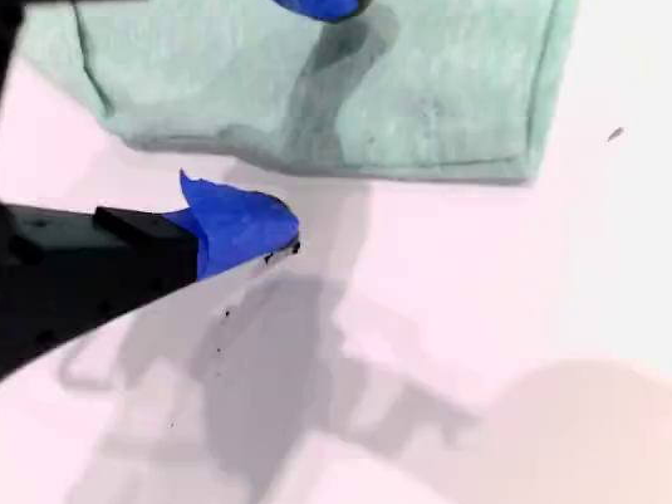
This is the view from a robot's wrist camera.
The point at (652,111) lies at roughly 14.4 centimetres from the camera.
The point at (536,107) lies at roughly 14.9 centimetres from the camera.
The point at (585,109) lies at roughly 15.1 centimetres from the camera.
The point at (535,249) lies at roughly 15.0 centimetres from the camera.
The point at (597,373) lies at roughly 13.8 centimetres from the camera.
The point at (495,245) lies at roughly 15.5 centimetres from the camera.
